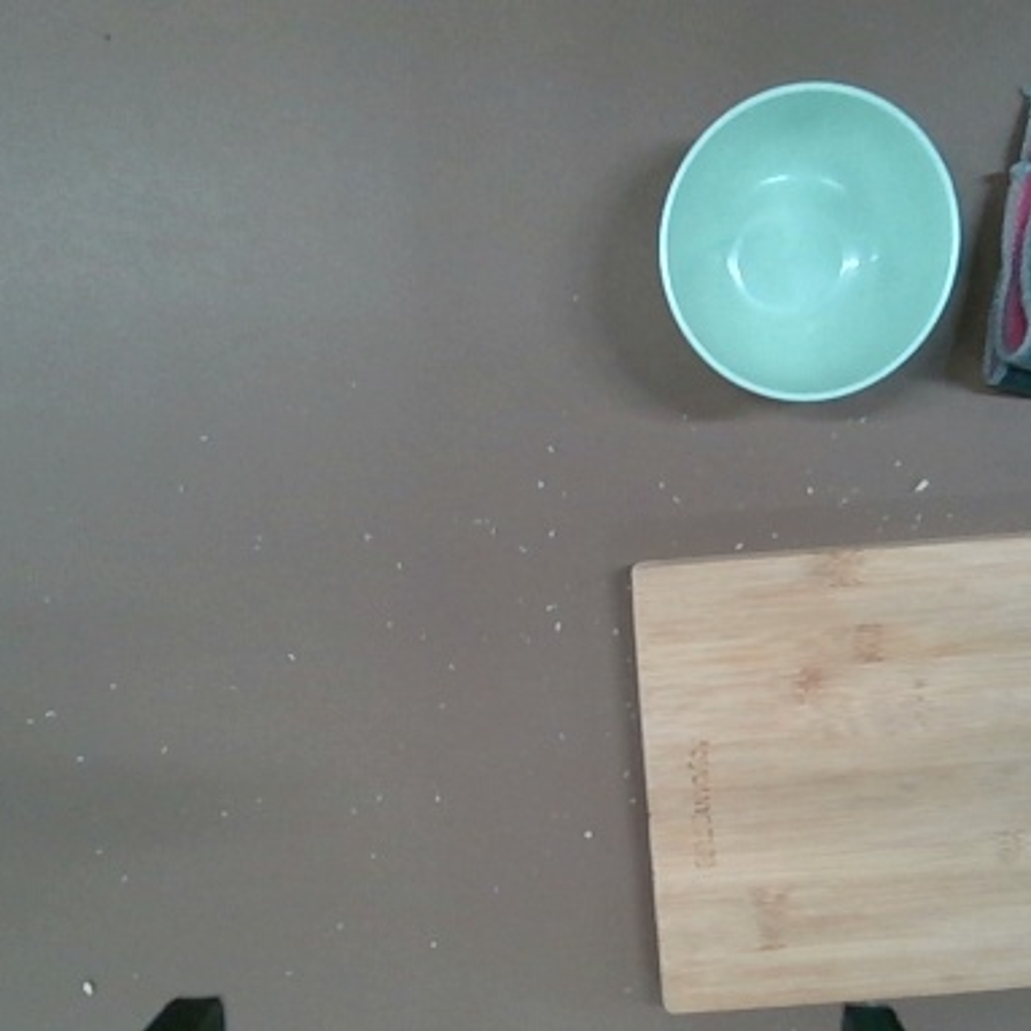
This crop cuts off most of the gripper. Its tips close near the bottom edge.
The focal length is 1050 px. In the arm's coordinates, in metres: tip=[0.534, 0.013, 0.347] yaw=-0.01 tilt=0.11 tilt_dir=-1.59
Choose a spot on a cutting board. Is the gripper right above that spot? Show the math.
Cutting board: at (954, 752)
Where the gripper would land: (583, 610)
Gap right in the image ≈ 0.180 m
Gap up in the image ≈ -0.069 m
Image right, in the arm's axes = (cos(yaw), sin(yaw)) = (cos(-0.01), sin(-0.01)) = (1.000, -0.010)
Image up, in the arm's axes = (-sin(yaw), cos(yaw)) = (0.010, 1.000)
Move = gap right * image right + gap up * image up = 0.180 * (1.000, -0.010) + (-0.069) * (0.010, 1.000) = (0.179, -0.071) m
Goal = tip + move = (0.534, 0.013) + (0.179, -0.071) = (0.713, -0.058) m
Length of the move = sqrt(0.179^2 + (-0.071)^2) = 0.193 m
Lined up (within 0.02 m)? 0.193 >= 0.02, so no
